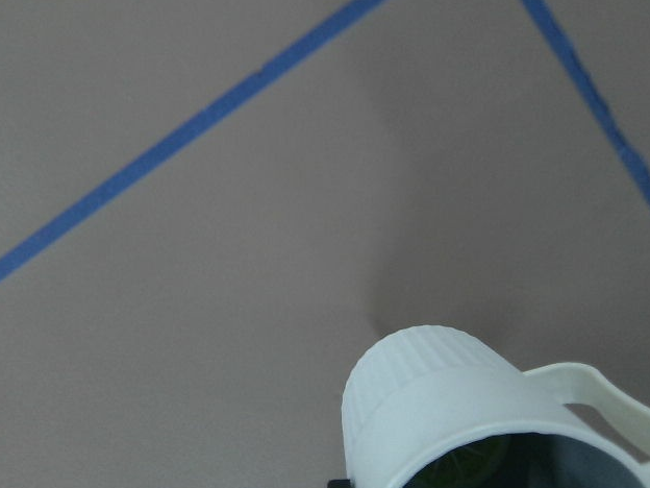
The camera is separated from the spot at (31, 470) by 291 mm.
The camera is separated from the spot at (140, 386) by 287 mm.
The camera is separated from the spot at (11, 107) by 279 mm.
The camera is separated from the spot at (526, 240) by 277 mm.
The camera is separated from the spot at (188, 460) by 289 mm.
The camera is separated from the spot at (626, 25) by 270 mm.
